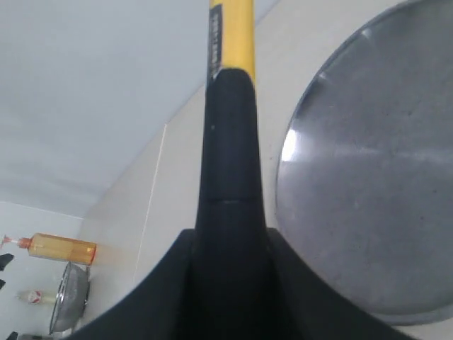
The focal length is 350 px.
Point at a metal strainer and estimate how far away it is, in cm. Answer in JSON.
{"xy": [67, 305], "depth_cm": 109.1}
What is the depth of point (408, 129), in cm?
21.6
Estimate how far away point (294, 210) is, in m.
0.279
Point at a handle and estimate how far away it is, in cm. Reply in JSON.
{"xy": [231, 142], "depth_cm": 9.3}
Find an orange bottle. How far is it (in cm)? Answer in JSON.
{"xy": [56, 249], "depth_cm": 126.5}
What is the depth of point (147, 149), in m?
0.907
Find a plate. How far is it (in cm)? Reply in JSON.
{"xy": [368, 178], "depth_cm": 23.1}
